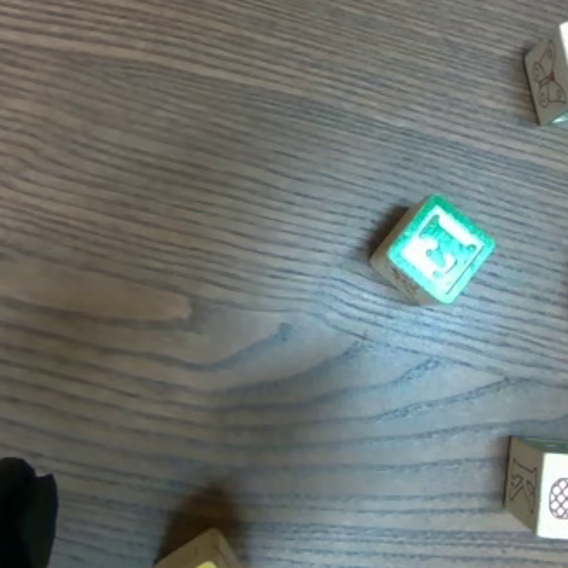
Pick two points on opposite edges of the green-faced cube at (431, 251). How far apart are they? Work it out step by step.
Real size ~ 3.3 cm
Endpoints: (397, 224), (468, 281)
Size in the image = sqrt((468 - 397)**2 + (281 - 224)**2) = 91 px
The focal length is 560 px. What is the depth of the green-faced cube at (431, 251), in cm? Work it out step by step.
Distance = focal length * real size / size in the image = 560 * 3.3 / 91 = 20.3 cm
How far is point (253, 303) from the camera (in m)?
0.224
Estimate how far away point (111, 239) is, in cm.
22.0
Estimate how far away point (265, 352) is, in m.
0.224
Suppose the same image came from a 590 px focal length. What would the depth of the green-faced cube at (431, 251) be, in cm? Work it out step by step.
Distance = focal length * real size / size in the image = 590 * 3.3 / 91 = 21.4 cm
